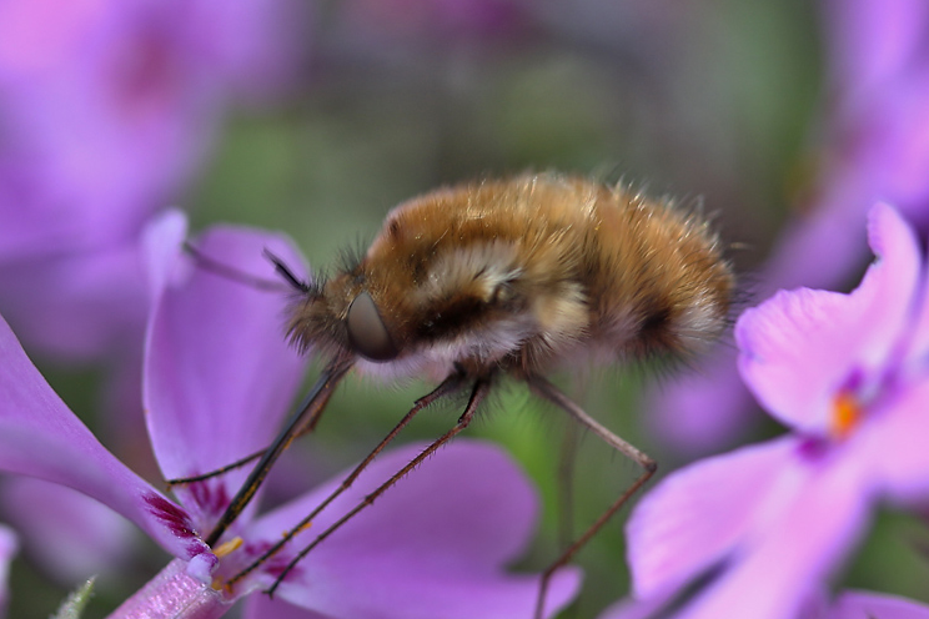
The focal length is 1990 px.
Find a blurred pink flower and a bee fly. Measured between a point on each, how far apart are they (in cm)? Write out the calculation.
Blurred pink flower: pixel (865, 419), depth ≈ 4.9 cm
Bee fly: pixel (502, 312), depth ≈ 4.8 cm
Difference across the image ≈ 0.9 cm
Depth difference = 4.9 − 4.8 = 0.1 cm
Distance = √(difference across the image² + depth difference²) = √(0.9² + 0.1²) = 0.9 cm
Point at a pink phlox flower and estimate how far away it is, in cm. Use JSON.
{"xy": [215, 429], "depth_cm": 5.1}
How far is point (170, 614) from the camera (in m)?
0.04
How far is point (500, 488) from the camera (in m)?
0.05
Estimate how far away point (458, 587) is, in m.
0.05
